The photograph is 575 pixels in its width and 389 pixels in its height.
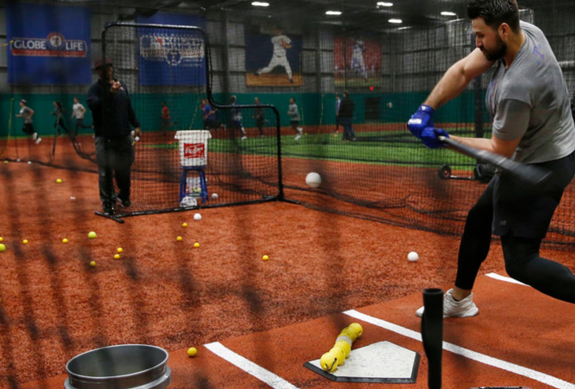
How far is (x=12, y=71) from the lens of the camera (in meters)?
10.7

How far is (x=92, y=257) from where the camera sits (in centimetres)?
596

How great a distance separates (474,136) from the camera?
1383 cm

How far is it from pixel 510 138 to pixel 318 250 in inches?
133

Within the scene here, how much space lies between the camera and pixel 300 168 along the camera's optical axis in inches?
532

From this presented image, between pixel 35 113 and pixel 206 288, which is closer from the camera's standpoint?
pixel 206 288

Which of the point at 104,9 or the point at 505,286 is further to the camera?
the point at 104,9

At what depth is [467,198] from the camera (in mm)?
8885

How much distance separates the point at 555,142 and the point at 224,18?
18.0 meters

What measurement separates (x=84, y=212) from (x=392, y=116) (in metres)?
10.5

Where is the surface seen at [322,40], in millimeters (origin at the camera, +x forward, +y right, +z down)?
(24043, 1386, -6116)

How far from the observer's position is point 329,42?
22.8 meters

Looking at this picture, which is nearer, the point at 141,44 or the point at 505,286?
the point at 505,286

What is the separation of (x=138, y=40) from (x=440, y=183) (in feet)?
23.0

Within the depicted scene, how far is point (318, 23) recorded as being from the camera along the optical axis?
28269 millimetres

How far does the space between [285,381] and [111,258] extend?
3.30 metres

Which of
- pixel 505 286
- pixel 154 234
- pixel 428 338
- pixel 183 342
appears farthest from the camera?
pixel 154 234

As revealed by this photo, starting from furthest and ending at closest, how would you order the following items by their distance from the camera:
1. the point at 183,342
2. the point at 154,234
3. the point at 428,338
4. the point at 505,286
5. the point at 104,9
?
the point at 104,9
the point at 154,234
the point at 505,286
the point at 183,342
the point at 428,338

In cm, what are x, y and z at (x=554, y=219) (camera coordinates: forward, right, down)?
(699, 308, 29)

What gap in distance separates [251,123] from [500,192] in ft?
46.0

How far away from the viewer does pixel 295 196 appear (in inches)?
379

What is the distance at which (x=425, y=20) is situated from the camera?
2704 centimetres

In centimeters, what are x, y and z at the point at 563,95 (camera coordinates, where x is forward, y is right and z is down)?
(291, 134, -48)
